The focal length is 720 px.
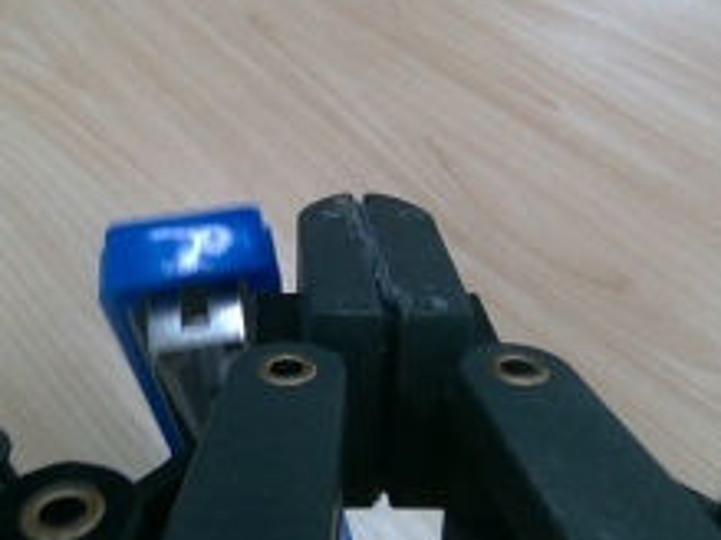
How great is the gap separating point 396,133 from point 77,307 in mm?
146

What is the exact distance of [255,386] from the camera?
70 millimetres

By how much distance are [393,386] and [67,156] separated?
0.25 metres

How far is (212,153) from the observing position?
0.29 metres

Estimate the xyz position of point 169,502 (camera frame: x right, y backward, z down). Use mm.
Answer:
(-17, -64, 21)

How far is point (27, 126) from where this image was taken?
11.61 inches

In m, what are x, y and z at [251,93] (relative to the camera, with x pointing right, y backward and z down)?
(-0.049, -0.312, -0.079)

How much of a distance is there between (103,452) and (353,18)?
23.5 cm

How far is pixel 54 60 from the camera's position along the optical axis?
320 millimetres

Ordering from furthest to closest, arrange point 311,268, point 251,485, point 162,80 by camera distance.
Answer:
point 162,80 > point 311,268 > point 251,485

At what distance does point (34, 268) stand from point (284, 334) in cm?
20.2

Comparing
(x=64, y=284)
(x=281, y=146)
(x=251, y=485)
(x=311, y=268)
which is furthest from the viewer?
(x=281, y=146)

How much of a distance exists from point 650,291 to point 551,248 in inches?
1.42

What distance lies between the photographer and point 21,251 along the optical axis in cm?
25.7

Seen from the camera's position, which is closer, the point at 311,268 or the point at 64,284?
the point at 311,268

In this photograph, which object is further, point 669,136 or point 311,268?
point 669,136

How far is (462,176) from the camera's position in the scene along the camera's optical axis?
28.9 centimetres

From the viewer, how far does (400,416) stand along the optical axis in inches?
3.22

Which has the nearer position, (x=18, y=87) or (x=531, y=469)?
(x=531, y=469)

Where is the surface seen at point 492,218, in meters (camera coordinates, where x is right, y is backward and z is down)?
(0.049, -0.277, -0.020)

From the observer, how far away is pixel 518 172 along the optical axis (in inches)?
11.46

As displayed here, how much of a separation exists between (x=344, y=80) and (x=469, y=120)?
5.9 centimetres

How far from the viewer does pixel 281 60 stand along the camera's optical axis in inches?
12.83
